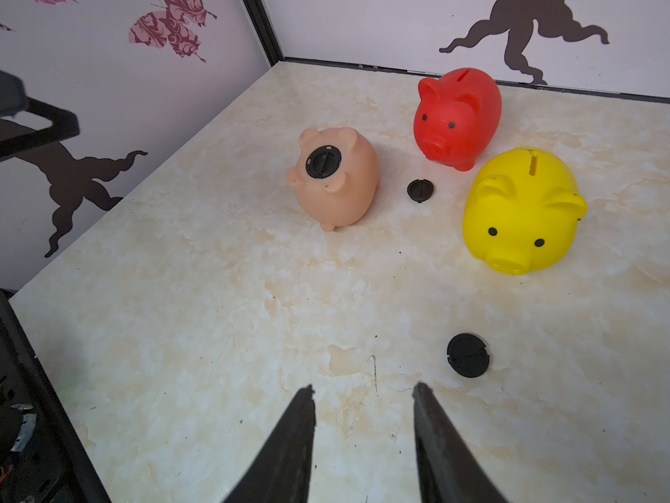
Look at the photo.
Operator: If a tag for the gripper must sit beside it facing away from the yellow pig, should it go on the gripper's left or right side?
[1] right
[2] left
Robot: [2] left
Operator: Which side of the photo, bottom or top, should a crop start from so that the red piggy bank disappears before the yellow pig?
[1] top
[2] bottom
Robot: [1] top
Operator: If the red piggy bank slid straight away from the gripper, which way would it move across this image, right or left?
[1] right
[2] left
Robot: [1] right
